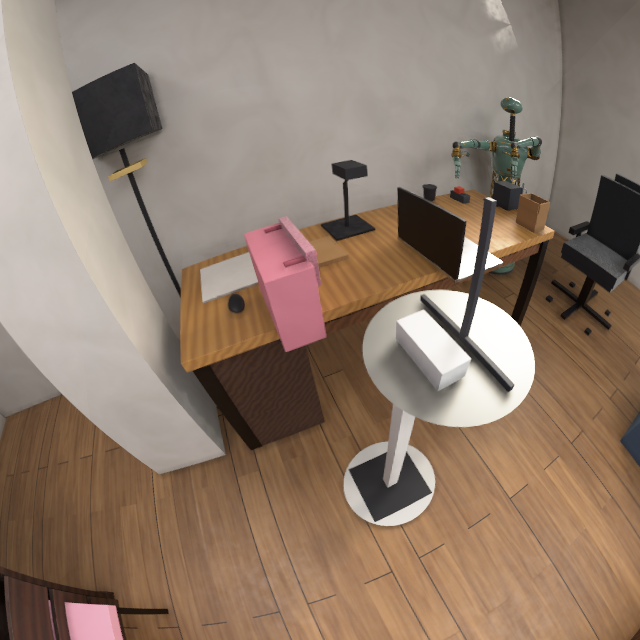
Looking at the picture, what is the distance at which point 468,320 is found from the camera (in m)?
0.630

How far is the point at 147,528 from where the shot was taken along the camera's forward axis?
1157 millimetres

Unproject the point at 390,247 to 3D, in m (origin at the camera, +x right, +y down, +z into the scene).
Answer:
(0.325, -0.334, 1.341)

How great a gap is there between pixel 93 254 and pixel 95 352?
1.115 ft

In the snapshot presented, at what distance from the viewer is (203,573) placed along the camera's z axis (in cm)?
99.4

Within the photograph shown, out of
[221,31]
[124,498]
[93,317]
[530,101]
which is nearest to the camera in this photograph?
[93,317]

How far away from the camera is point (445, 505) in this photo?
1133 mm

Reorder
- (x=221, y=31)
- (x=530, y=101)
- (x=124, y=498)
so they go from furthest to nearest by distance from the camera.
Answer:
(x=530, y=101) > (x=124, y=498) > (x=221, y=31)

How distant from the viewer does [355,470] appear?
1332 millimetres

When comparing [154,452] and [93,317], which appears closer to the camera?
[93,317]

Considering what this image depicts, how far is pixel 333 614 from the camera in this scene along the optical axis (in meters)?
0.833

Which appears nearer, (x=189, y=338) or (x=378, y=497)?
(x=189, y=338)

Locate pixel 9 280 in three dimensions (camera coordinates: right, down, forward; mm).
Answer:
(-951, -121, 569)

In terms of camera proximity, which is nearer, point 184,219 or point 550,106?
point 184,219

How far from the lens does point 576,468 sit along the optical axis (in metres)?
1.054

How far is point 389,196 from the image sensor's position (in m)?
2.036

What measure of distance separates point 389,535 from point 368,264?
3.963 feet

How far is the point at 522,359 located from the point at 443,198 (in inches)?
57.98

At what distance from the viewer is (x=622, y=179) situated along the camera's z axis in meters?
1.228

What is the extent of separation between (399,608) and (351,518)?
0.495m

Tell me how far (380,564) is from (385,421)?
2.460 ft

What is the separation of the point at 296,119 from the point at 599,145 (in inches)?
119.65

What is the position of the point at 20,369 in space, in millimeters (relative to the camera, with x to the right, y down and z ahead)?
(-2511, 415, 1621)
